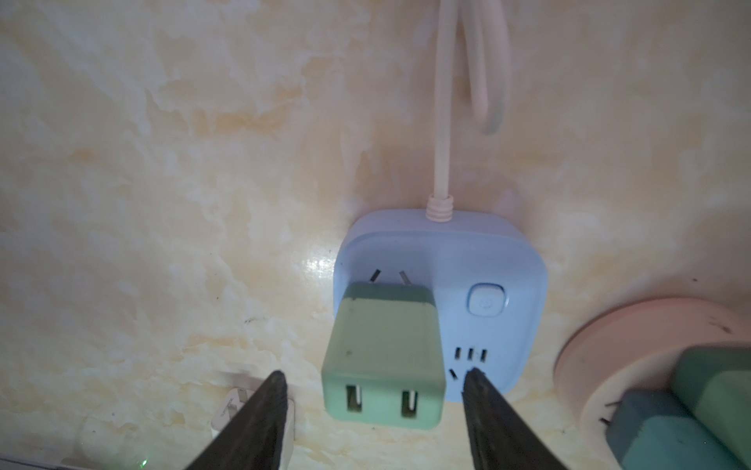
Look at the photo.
1. With the camera's leftward direction counted as positive, is the sideways correction the gripper needs to line up with the blue socket block near x=496, y=261 positive or negative?
A) negative B) positive
A
2. In which direction, right or left, would the blue socket block near x=496, y=261 travel across the frame if it were taken away from the middle?
A) left B) right
B
